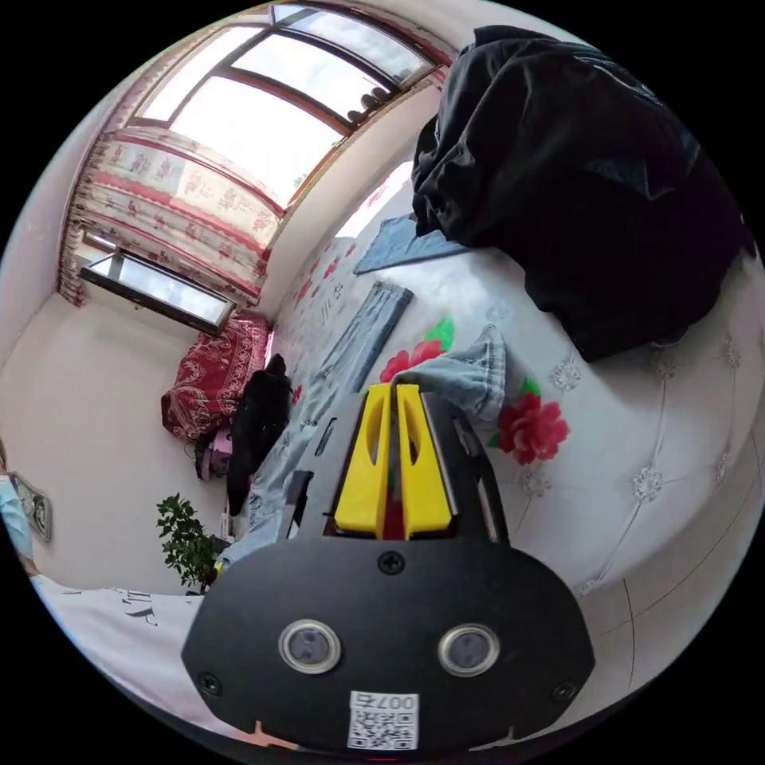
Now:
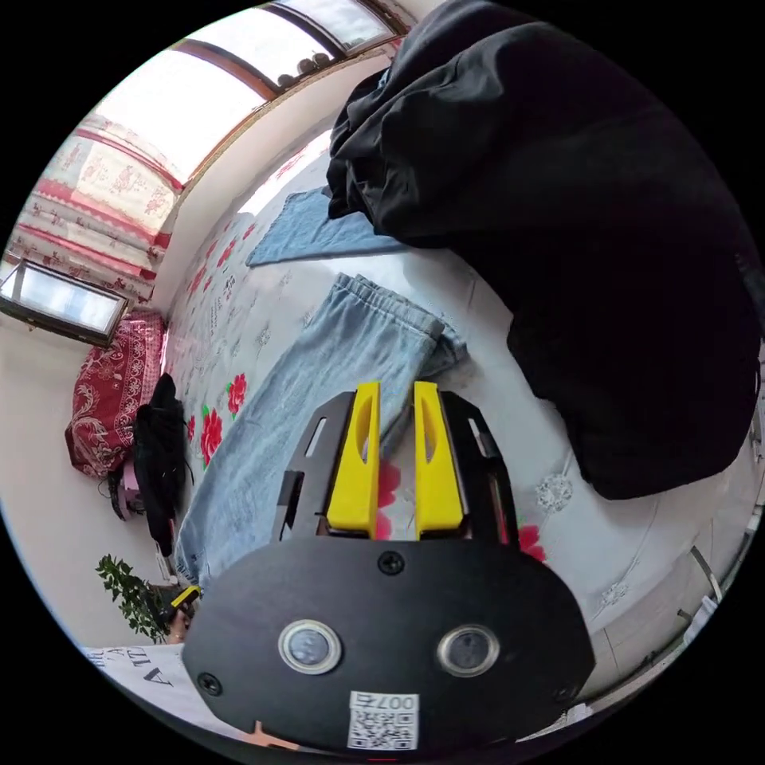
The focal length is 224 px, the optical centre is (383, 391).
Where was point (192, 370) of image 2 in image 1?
[302, 353]
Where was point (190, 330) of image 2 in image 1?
[299, 326]
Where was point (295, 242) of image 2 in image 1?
[393, 254]
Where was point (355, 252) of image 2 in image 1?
[436, 256]
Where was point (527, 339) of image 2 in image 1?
[531, 278]
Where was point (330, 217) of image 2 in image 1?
[417, 235]
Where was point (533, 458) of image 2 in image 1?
[548, 351]
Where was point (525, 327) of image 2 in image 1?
[530, 273]
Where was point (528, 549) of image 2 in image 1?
[554, 419]
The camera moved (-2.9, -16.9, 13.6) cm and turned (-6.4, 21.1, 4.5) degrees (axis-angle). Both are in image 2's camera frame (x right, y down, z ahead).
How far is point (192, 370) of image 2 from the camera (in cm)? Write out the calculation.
In image 1: (302, 353)
Lens distortion: too large to triangulate
Depth ≈ 70.5 cm
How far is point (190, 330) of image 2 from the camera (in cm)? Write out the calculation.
In image 1: (299, 326)
Lens distortion: too large to triangulate
Depth ≈ 85.4 cm
